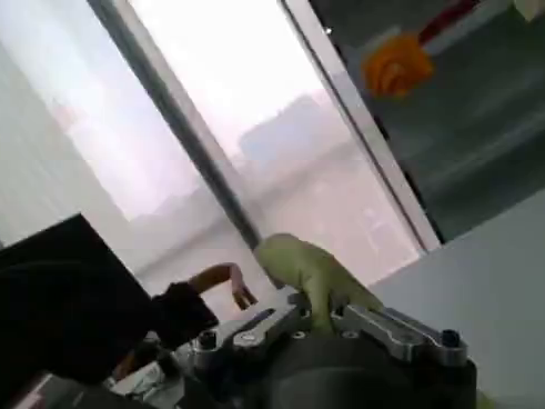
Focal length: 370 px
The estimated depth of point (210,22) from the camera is 5.3 feet.
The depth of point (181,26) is 5.4 feet.
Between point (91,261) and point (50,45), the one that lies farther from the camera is point (50,45).
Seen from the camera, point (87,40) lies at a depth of 5.7 feet.
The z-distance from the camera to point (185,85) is 5.6 feet.
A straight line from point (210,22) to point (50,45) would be 2.5 feet long.
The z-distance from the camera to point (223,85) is 5.6 feet.
